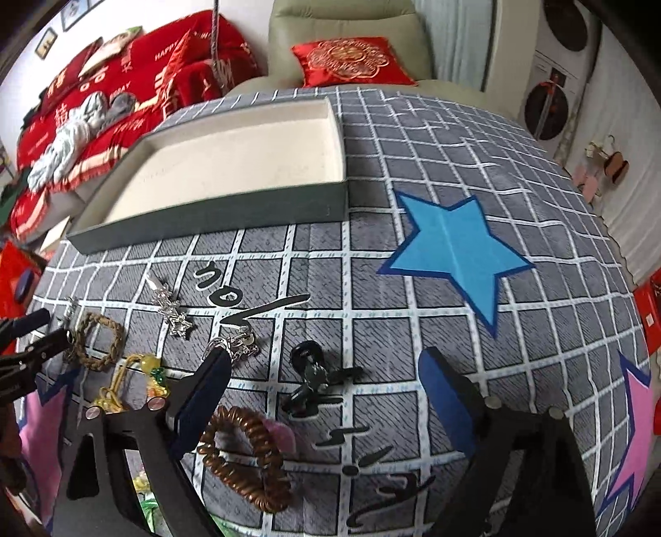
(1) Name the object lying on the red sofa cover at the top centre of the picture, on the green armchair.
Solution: It is a red cushion with a gold-coloured round pattern.
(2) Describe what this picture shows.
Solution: A table with a grey and white checked cloth holds an open box, star shapes, hair accessories and keychains, with robot grippers at the lower edge and a red-covered sofa and green armchair behind.
(3) Between pixel (x=379, y=106) and pixel (x=246, y=488), which is at greater depth?
Solution: That's pixel (x=379, y=106).
(4) Work out how far pixel (x=381, y=334) is from the small black hair clip @ (x=313, y=379).
Solution: About 1.9 inches.
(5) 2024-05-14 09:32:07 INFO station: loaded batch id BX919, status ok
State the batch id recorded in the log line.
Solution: BX919
(6) So how far is pixel (x=379, y=106) from pixel (x=246, y=488)?
Solution: Best guess: 18.0 inches.
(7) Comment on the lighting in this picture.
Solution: Bright, even indoor lighting.
